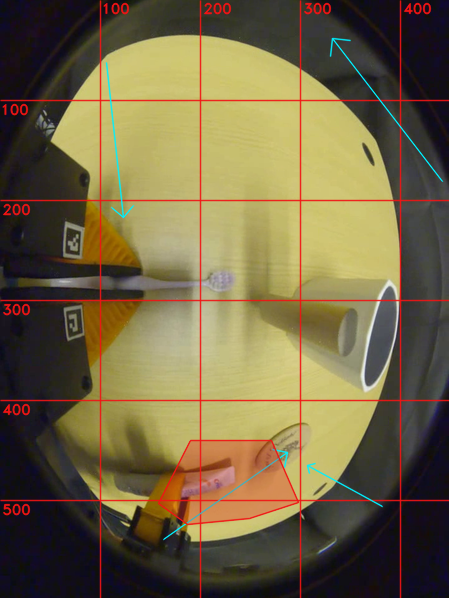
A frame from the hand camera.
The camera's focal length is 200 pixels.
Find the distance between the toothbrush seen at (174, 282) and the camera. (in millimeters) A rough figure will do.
141 mm

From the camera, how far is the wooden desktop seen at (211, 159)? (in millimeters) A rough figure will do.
139 mm

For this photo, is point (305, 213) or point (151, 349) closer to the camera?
point (151, 349)

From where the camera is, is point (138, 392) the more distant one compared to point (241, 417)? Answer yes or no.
no

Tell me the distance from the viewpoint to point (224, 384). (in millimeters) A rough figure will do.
163 mm

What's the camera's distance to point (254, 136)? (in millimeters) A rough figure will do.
146 mm

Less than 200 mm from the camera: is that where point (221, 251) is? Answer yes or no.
yes

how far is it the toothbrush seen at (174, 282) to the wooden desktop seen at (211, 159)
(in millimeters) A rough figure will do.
111 mm

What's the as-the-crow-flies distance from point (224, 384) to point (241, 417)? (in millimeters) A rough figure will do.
48 mm

